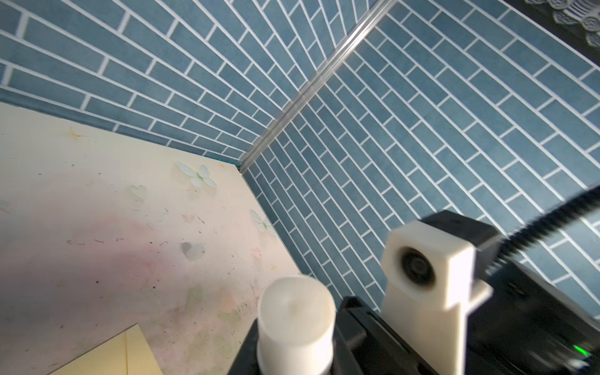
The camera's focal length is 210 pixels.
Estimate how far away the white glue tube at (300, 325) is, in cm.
5.9
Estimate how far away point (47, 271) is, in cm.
24.8
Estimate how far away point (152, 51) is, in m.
0.399
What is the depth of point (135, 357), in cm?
26.0
